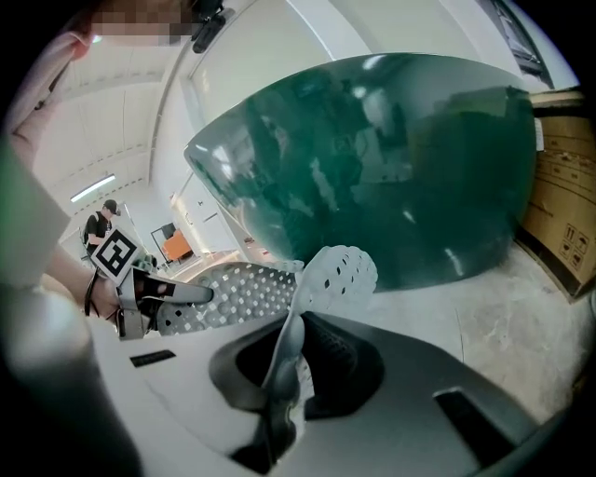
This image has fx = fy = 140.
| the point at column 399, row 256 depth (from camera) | 293 mm |
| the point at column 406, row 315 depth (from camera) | 291 mm |
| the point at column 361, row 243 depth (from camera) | 305 mm |
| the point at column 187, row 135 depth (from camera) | 1234 mm |
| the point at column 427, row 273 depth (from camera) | 295 mm |
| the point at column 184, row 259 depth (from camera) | 2392 mm |
